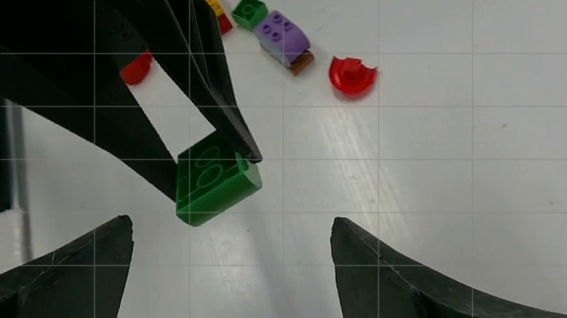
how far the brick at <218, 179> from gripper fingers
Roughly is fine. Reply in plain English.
Measured at the fingertips, my distance to the brick at <218, 179> is 0.02 m.
